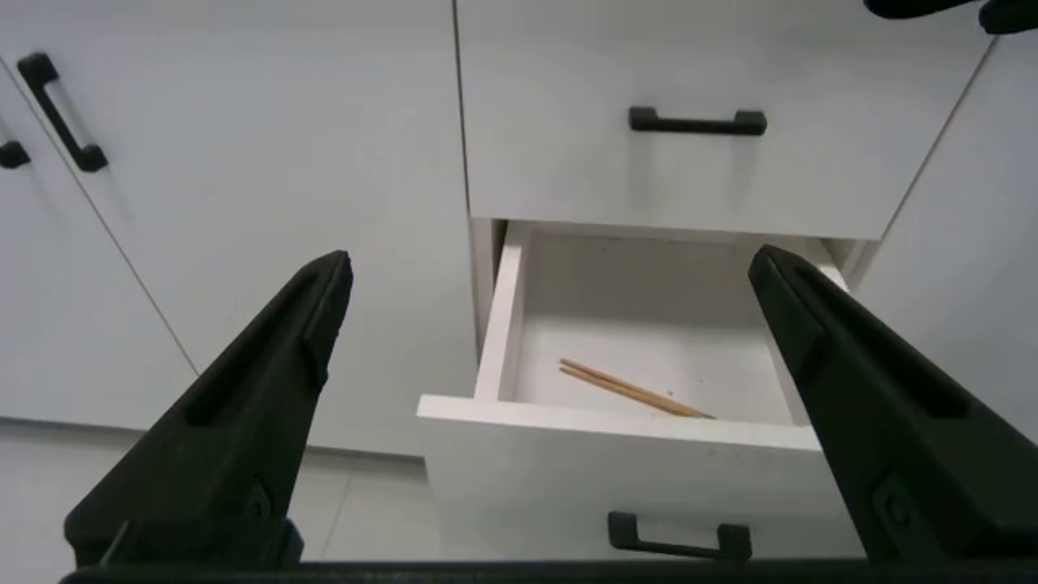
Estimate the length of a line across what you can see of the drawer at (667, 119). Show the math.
True span ≈ 37.5 cm
Endpoints: (466, 119), (946, 119)
Apparent span = 946 − 466 = 480 px
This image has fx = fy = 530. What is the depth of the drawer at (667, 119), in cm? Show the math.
Distance = focal length × true span / apparent span = 530 × 37.5 / 480 = 41.4 cm
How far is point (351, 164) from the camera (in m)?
0.477
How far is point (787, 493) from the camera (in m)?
0.365
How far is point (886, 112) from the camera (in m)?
0.408
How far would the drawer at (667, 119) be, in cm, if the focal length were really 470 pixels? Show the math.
Distance = focal length × true span / apparent span = 470 × 37.5 / 480 = 36.7 cm
